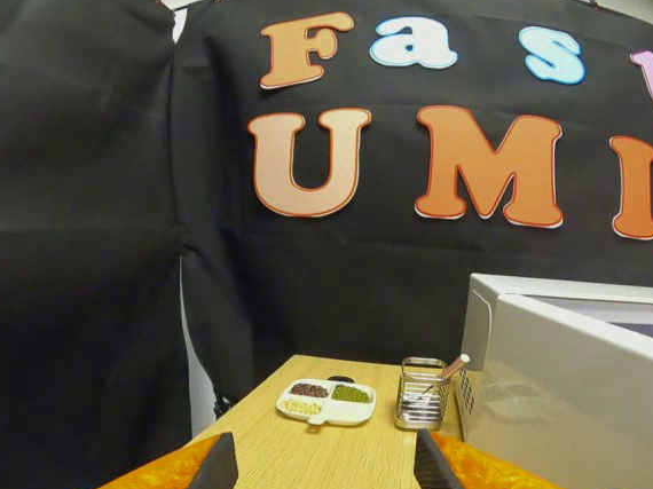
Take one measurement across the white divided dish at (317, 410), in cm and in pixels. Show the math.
Real size ≈ 15.9 cm
Edge pixels: (278, 399), (375, 407)
Apparent size = √((375 − 278)² + (407 − 399)²) = 97 px
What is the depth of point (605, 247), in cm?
69.3
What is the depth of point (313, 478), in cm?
37.2
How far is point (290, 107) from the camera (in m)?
0.855
